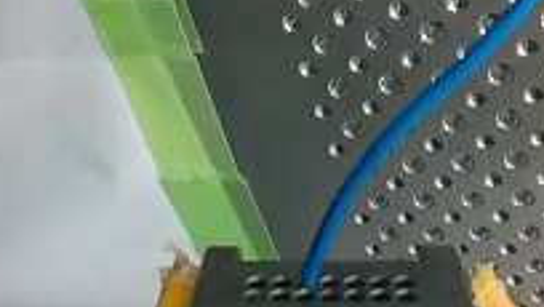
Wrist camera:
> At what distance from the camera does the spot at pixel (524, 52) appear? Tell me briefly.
Roughly 27.5 cm.
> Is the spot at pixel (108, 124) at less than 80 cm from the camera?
Yes
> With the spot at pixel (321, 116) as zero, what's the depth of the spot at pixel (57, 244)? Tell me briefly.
Roughly 12.3 cm farther from the camera.
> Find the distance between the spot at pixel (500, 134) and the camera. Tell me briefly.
The depth is 29.9 cm.
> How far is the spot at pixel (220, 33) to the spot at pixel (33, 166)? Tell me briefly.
Roughly 14.9 cm.
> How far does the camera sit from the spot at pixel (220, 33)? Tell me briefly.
That's 30.7 cm.
